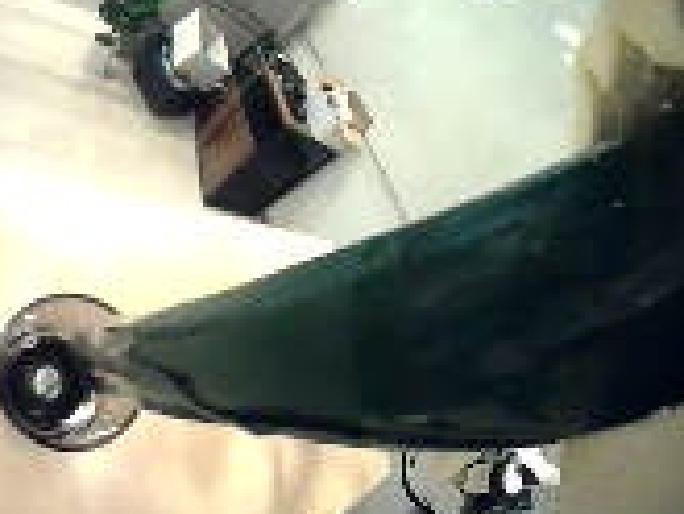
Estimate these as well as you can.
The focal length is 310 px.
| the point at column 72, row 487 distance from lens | 0.25 m. |
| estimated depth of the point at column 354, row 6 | 1.70 m. |
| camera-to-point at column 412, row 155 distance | 1.45 m. |
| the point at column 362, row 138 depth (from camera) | 1.61 m. |
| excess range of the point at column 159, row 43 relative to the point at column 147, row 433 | 1.00 m. |
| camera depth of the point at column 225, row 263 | 0.65 m. |
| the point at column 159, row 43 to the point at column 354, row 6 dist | 1.29 m. |
